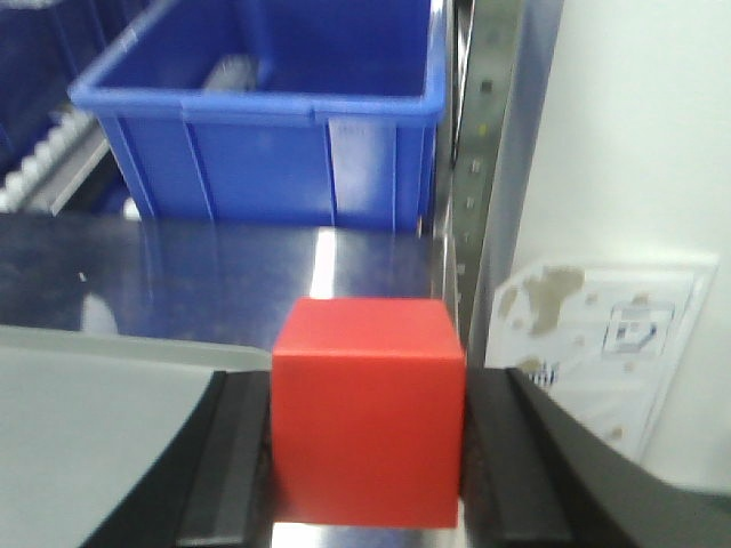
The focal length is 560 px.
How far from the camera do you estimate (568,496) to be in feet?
0.25

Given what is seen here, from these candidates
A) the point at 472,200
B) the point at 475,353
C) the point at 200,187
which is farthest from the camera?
the point at 475,353

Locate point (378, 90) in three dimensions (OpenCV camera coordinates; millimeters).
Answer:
(20, -250, 857)

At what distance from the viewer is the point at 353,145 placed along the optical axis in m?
0.53

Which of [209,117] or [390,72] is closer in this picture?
[209,117]

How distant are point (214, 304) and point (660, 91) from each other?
0.57 meters

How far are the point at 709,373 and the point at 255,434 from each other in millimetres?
996

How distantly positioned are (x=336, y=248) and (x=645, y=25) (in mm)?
436

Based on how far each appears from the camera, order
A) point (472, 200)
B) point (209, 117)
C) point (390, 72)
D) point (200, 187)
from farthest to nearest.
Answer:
point (390, 72) → point (472, 200) → point (200, 187) → point (209, 117)

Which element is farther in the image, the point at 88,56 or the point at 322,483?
the point at 88,56

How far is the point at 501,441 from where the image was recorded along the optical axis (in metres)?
0.09

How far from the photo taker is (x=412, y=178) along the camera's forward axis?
55.3 cm

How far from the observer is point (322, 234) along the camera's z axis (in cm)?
58.0

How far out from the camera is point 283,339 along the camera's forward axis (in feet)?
0.33

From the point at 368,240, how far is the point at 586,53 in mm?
356

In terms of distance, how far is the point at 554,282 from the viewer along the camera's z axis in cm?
81.5

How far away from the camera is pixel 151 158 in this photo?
1.864ft

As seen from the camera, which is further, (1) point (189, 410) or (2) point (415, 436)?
(1) point (189, 410)

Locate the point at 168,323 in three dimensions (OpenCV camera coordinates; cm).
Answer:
(-16.5, 5.6, 47.7)

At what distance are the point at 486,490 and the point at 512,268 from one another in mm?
792

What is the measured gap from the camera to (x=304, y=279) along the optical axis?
52.3cm

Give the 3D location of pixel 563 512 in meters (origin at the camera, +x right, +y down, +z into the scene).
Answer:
(0.026, 0.034, 0.076)

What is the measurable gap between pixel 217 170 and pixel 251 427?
0.51 metres
